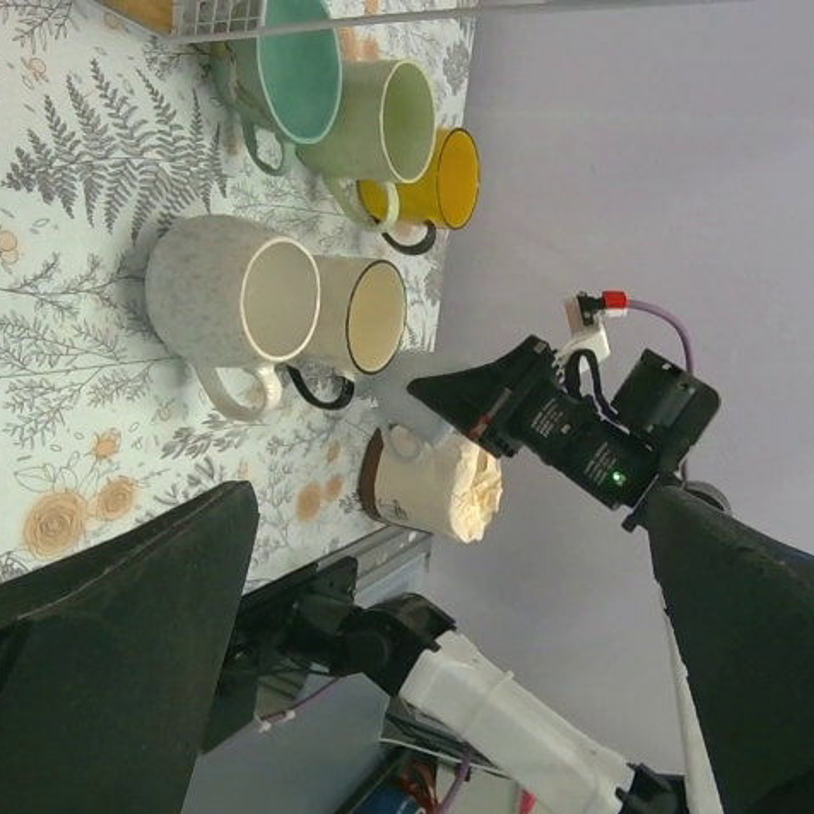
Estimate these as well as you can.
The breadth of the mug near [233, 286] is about ten centimetres.
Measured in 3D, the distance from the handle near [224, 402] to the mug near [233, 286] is ten centimetres.
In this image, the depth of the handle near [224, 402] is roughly forty-five centimetres.
